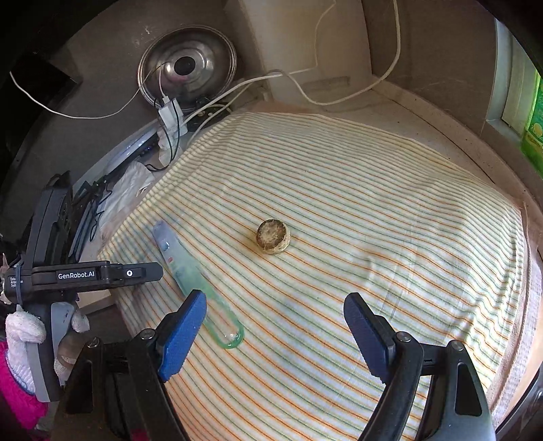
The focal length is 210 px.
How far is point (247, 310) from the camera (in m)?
0.180
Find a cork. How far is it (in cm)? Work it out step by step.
Pixel: (273, 236)
Opposite edges: (259, 226), (286, 247)
Size in the image = √((286 − 259)² + (247 − 226)²) = 34 px
True size ≈ 3.5 cm
Distance from the camera = focal length × true size / size in the image = 210 × 3.5 / 34 = 21.6 cm
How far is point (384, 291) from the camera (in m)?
0.156
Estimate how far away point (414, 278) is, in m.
0.153
